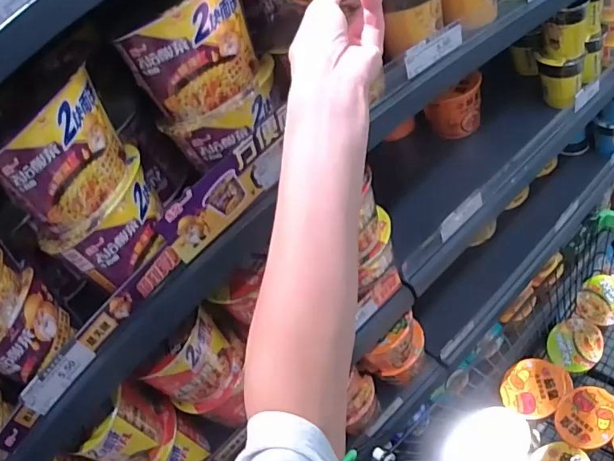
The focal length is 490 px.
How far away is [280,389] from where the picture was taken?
0.34 m

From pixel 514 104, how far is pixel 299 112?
834 millimetres

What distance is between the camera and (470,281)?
1064mm

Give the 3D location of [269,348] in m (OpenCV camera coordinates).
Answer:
(-0.028, 0.081, 0.338)

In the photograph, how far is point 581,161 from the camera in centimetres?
117.4

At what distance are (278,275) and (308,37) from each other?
6.42 inches

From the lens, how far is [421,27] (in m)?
0.56

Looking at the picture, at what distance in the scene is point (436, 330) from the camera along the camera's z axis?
1.00 metres

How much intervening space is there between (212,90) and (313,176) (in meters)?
0.18

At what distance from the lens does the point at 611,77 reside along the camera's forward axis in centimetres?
88.4

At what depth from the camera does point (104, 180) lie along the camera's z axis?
1.385 ft

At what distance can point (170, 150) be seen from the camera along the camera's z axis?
0.60 metres

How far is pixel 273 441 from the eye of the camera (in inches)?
12.20

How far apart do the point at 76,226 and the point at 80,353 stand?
0.13 metres

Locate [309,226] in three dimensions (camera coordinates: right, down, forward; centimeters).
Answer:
(0.2, -0.3, 32.4)

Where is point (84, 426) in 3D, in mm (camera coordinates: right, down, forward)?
(-283, 220, 512)
